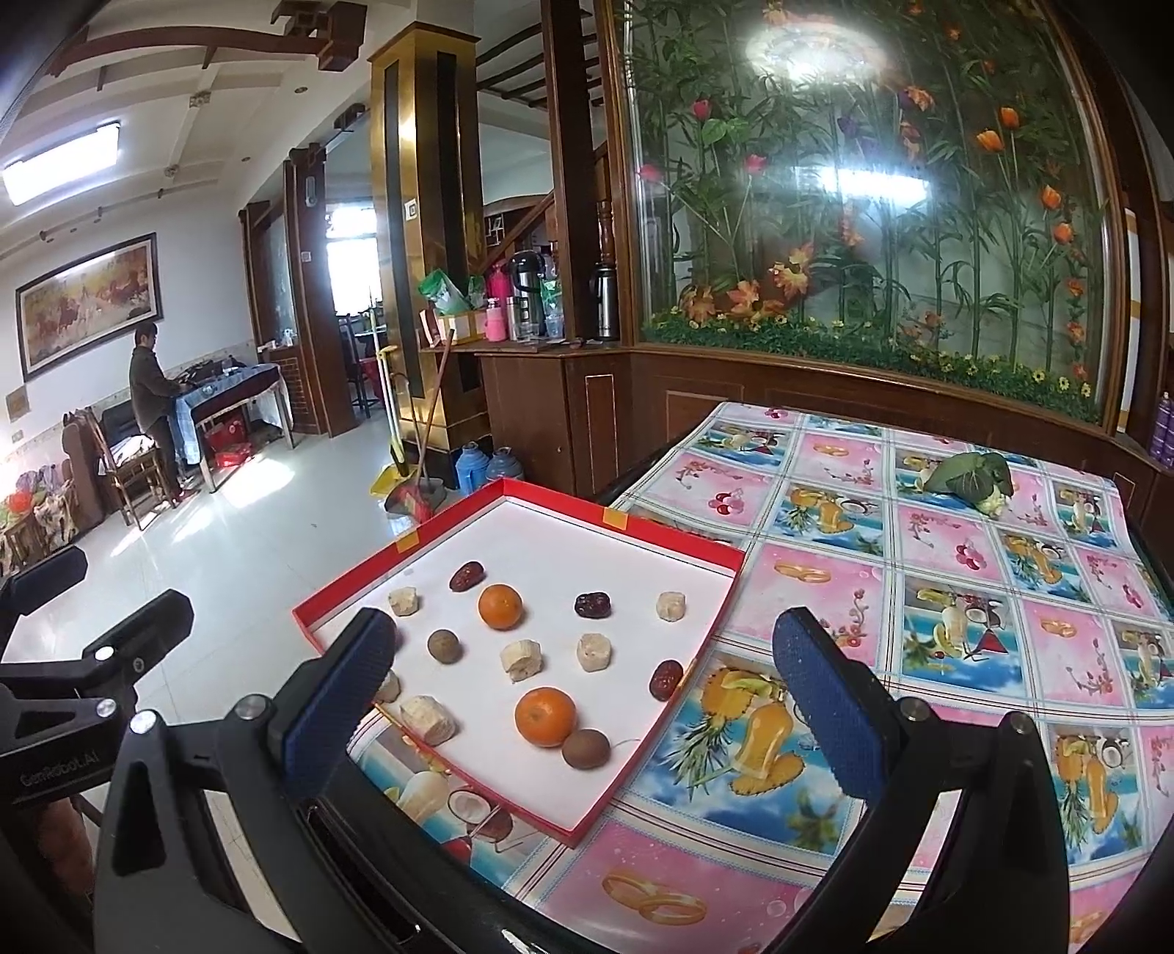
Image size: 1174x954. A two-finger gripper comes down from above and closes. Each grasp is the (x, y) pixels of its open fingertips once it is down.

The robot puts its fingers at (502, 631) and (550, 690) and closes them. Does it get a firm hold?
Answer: No

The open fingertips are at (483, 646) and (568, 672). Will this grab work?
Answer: Yes

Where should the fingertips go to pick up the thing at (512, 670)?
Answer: [[486, 669], [558, 655]]

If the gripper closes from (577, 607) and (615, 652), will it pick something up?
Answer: No

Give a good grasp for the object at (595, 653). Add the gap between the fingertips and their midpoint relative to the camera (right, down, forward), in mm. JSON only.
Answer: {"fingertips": [[559, 655], [625, 655]], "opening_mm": 45, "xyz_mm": [7, 117, 292]}

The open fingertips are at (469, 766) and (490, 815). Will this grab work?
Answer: No

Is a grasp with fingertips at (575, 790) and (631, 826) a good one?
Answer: Yes

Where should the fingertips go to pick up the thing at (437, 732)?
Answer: [[458, 801], [486, 771]]

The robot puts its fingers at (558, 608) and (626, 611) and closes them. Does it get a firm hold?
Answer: Yes

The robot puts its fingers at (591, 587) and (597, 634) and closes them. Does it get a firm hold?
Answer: Yes

